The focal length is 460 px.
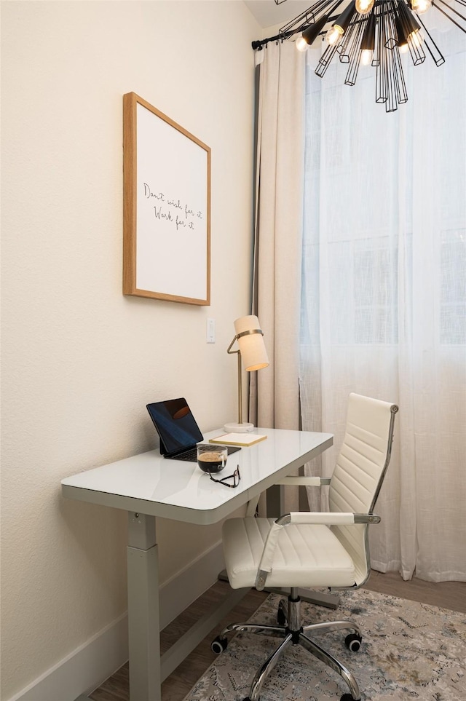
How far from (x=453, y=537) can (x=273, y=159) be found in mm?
2252

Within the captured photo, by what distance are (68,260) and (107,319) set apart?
0.25 m

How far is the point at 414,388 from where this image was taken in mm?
2344

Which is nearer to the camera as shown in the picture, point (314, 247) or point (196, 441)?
point (196, 441)

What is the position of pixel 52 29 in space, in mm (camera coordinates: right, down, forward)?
(-548, -977, 1396)

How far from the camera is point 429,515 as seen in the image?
7.59 feet

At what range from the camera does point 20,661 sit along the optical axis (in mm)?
1310

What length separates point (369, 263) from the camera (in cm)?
246

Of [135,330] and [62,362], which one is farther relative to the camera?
[135,330]

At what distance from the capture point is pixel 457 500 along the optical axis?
2.30m

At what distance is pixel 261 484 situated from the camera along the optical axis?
1.41 m

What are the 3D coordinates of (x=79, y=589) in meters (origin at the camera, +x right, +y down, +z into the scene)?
(-0.51, 0.79, 1.52)

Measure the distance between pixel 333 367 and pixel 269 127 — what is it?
4.73ft

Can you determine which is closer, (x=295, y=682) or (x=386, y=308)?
(x=295, y=682)

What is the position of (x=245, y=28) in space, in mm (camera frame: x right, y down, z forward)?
(69, -1842, 2619)

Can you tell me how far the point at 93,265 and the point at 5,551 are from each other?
910 mm

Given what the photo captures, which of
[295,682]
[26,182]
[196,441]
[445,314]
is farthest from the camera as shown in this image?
[445,314]

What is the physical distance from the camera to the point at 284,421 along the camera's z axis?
8.39 ft

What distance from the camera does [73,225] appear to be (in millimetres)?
1482

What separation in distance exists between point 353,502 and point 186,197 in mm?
1426

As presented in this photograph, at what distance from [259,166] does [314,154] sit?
324 millimetres

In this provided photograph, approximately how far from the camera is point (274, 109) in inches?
104

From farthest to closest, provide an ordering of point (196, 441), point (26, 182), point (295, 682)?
point (196, 441) > point (295, 682) > point (26, 182)
